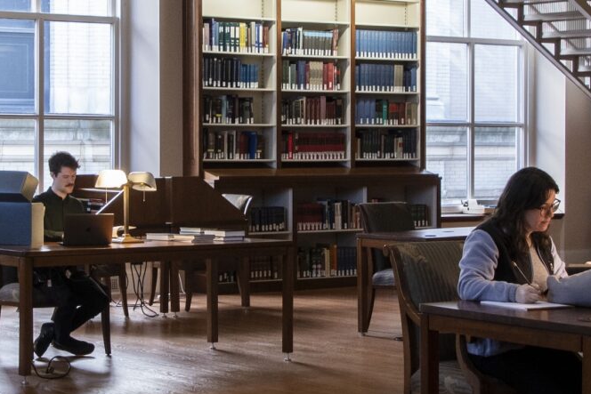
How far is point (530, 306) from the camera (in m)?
3.477
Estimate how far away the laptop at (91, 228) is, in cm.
585.2
